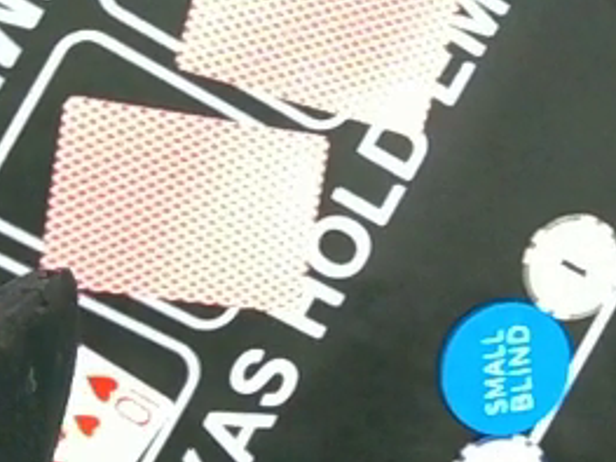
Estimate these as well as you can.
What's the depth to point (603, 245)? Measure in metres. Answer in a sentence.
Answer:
In this image, the depth of point (603, 245) is roughly 0.373 metres.
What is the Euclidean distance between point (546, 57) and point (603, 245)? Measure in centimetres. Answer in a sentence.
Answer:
The segment joining point (546, 57) and point (603, 245) has a length of 7.4 centimetres.
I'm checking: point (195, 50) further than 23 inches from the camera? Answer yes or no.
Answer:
no
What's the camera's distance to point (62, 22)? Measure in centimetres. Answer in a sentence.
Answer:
Point (62, 22) appears at a camera distance of 32.9 centimetres.
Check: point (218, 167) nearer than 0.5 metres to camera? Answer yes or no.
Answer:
yes
